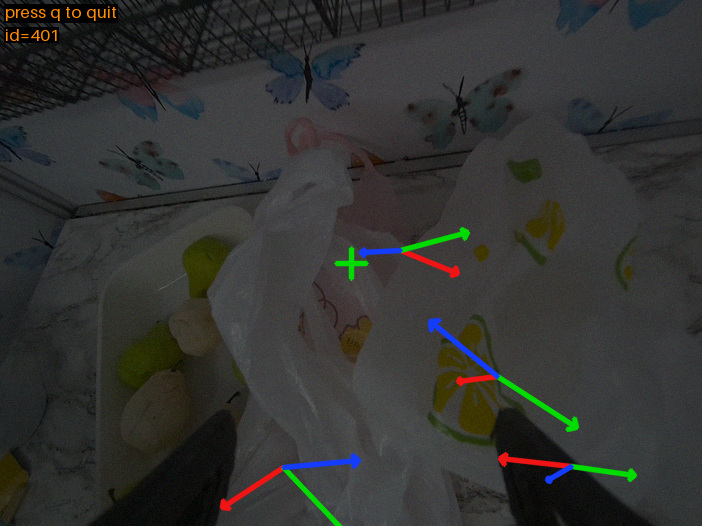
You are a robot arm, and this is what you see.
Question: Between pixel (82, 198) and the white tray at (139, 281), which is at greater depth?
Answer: pixel (82, 198)

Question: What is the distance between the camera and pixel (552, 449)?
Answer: 0.07 meters

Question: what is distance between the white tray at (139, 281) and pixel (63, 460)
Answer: 0.25 meters

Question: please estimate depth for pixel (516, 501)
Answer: 0.08 meters

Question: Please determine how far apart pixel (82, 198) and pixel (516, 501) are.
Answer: 0.84 meters

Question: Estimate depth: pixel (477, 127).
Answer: 0.42 meters

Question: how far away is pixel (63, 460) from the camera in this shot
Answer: 0.43 meters

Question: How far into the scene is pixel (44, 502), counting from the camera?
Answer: 0.41 meters

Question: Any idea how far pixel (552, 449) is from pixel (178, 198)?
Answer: 0.65 meters

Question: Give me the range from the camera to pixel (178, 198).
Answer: 0.58 meters

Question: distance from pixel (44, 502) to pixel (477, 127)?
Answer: 0.77 meters

